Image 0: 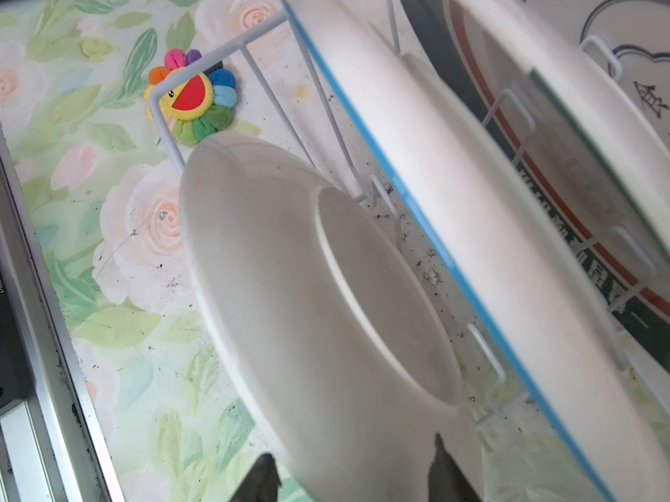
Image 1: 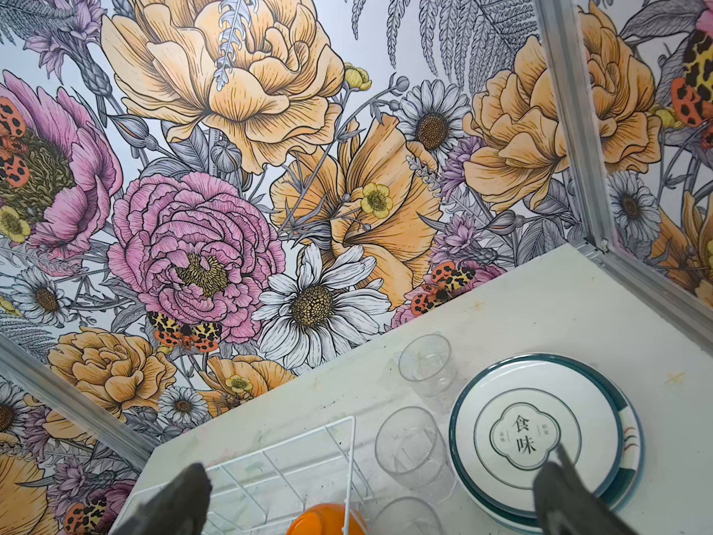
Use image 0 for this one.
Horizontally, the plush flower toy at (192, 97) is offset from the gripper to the left.
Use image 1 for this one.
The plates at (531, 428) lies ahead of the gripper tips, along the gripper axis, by 8.6 inches.
